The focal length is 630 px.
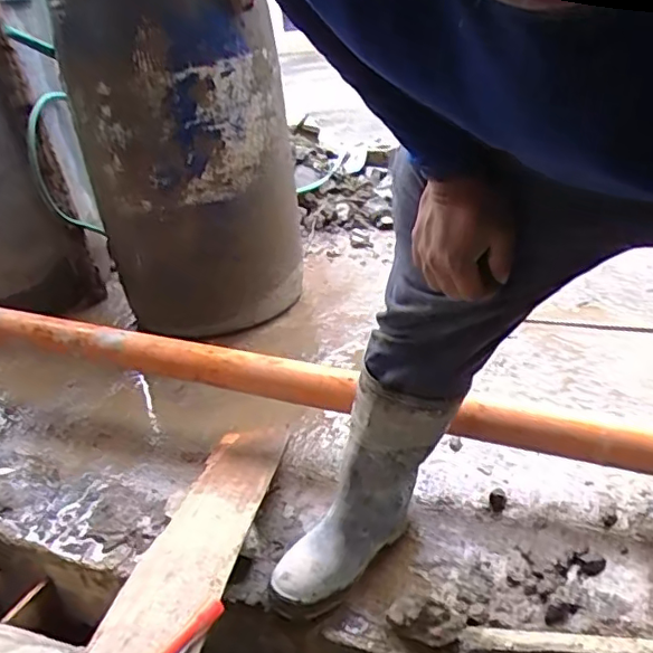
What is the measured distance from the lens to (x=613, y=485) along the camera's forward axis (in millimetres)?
1099

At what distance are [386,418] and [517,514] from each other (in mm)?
373

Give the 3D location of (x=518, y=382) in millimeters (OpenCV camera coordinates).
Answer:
(425, 125, 1399)

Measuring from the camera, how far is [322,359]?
1629 millimetres

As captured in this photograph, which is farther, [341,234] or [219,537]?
[341,234]

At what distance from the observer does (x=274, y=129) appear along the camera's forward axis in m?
1.659

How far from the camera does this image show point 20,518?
1.201 metres

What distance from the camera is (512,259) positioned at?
624 mm

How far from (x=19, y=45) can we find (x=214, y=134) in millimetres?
896

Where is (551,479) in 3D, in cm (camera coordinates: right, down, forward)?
(40.3, 27.3, 113.3)

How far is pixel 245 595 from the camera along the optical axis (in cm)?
98.9

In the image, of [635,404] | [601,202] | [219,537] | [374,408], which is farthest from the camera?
[635,404]

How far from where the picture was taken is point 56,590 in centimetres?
112.4

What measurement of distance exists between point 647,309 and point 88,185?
71.02 inches

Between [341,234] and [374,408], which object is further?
[341,234]

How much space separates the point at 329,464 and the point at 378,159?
190.0cm

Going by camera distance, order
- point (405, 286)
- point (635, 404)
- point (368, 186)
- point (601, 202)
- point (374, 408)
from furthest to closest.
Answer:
point (368, 186)
point (635, 404)
point (374, 408)
point (405, 286)
point (601, 202)

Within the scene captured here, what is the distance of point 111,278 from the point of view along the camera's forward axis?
7.368 ft

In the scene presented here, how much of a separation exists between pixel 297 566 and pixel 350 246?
1512 millimetres

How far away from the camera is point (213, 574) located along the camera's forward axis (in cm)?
88.6

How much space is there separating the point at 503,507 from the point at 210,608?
541 millimetres

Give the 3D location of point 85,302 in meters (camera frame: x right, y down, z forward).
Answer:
(-0.778, -0.078, 2.016)
